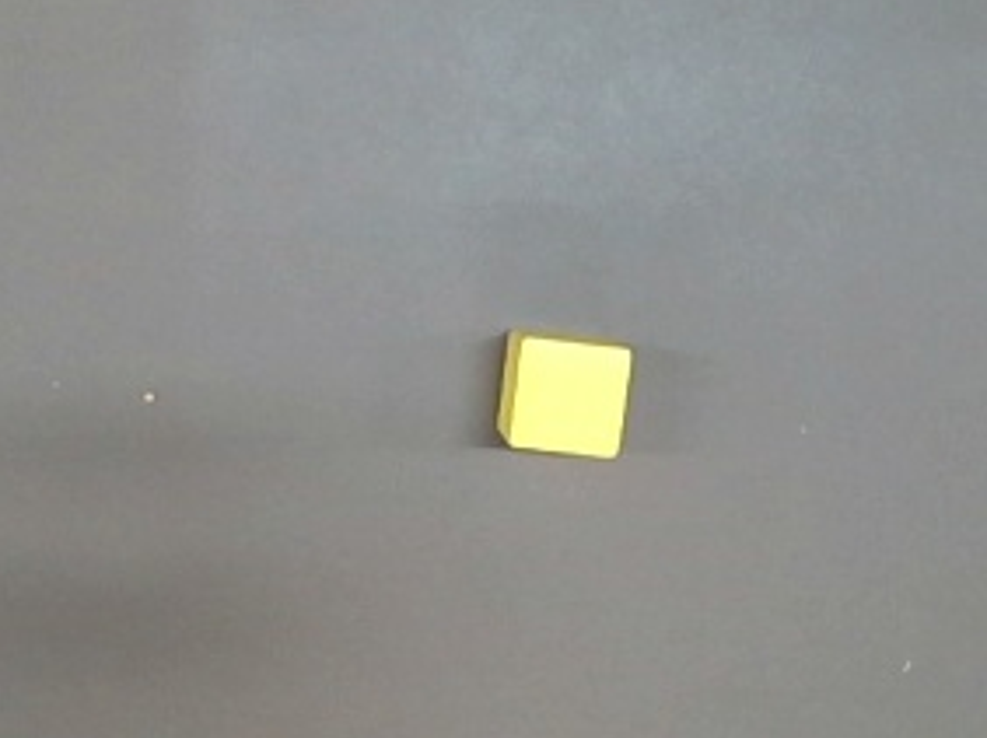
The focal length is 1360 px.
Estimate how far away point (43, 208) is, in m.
0.643
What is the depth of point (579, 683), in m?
0.658
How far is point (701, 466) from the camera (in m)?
0.647
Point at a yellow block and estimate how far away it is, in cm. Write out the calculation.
Pixel: (568, 386)
Edges: (501, 388), (623, 402)
Size in pixels = √((623 − 501)² + (402 − 388)²) = 123 px
Actual size ≈ 5.5 cm
Depth = focal length × actual size ÷ size in pixels = 1360 × 5.5 ÷ 123 = 60.8 cm
